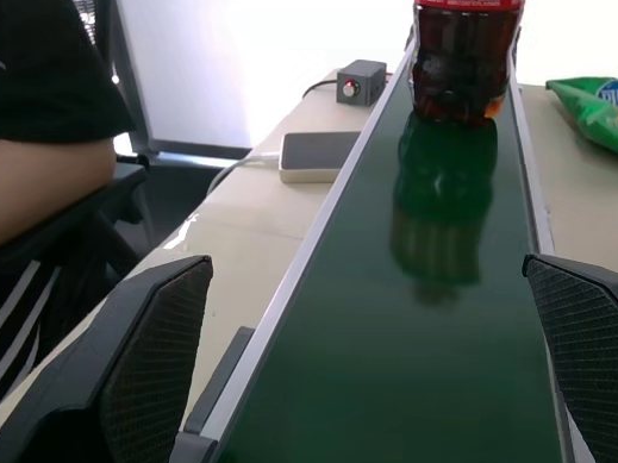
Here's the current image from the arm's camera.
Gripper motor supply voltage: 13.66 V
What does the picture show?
A gripper's view along a glossy green conveyor-like surface with a bottle of dark drink at the far end, a phone and a small grey box on the table, and a person seated at the left.

In terms of distance to the camera, which is greater: the person at column 17, row 114 or the belt at column 423, row 327?
the person

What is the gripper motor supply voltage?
The gripper motor supply voltage is 13.66 V.

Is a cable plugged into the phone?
Yes, a pale one.

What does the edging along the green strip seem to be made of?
It seems to be made of metal.

Any idea how far the spot at column 325, row 282 is from the spot at column 228, row 30?
87.5 cm

